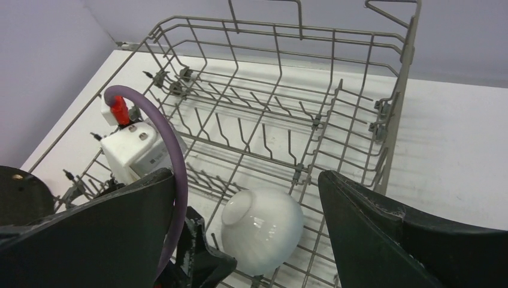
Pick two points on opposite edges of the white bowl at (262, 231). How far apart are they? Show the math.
Real size ≈ 10.2 cm
Edge pixels: (221, 232), (302, 232)
Apparent size = 302 - 221 = 81 px
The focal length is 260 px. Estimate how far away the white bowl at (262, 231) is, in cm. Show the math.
Distance from the camera = focal length * real size / apparent size = 260 * 10.2 / 81 = 32.7 cm
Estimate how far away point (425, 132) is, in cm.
47.1
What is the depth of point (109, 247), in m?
0.079
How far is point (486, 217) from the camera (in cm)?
38.3
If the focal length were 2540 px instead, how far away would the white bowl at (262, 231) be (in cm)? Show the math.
Distance from the camera = focal length * real size / apparent size = 2540 * 10.2 / 81 = 319.9 cm
